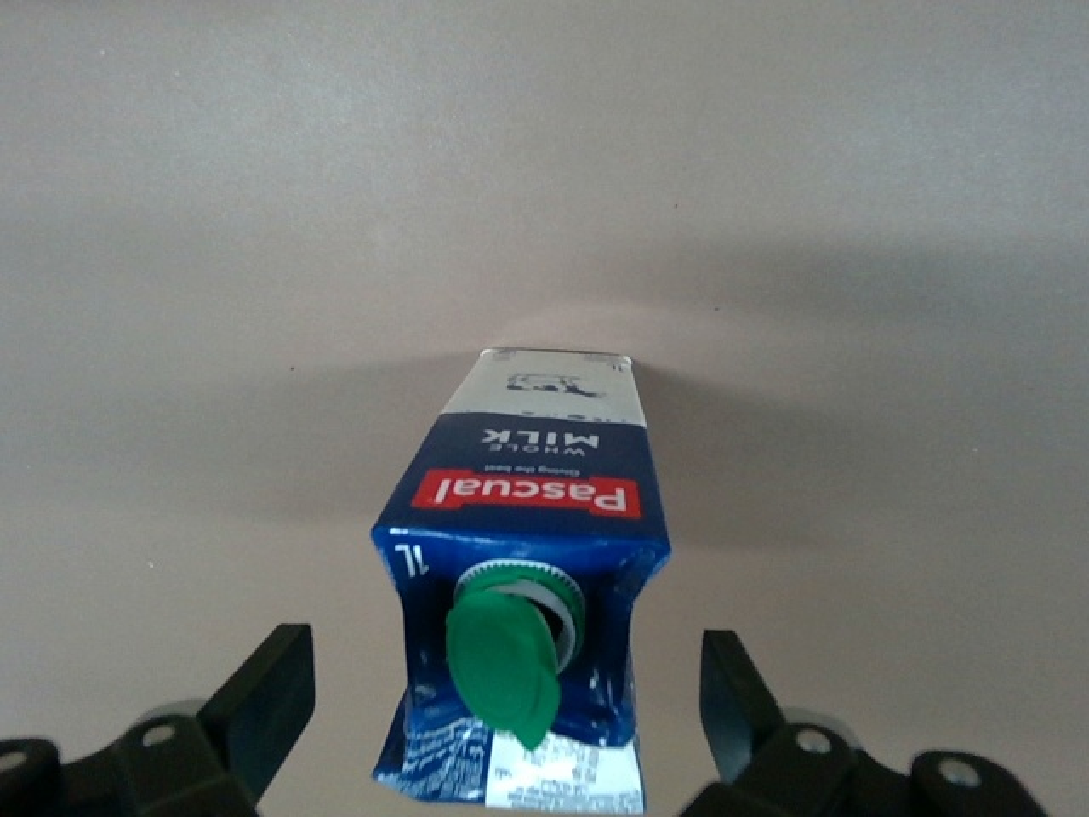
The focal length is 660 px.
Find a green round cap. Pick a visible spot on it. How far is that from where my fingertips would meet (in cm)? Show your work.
Where the fingertips would meet: at (508, 665), depth ≈ 16.4 cm
Green round cap: at (501, 651), depth ≈ 13.7 cm
Ahead = object depth - fingertip depth = 13.7 - 16.4 = -2.7 cm
Right of the fingertips ≈ 0.0 cm
Down from the fingertips ≈ -1.3 cm
Straight-line distance = sqrt(ahead^2 + right^2 + down^2) = sqrt((-2.7)^2 + 0.0^2 + (-1.3)^2) = 3.0 cm
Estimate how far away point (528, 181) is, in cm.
30.8
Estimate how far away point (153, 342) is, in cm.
34.1
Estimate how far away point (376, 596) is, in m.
0.384
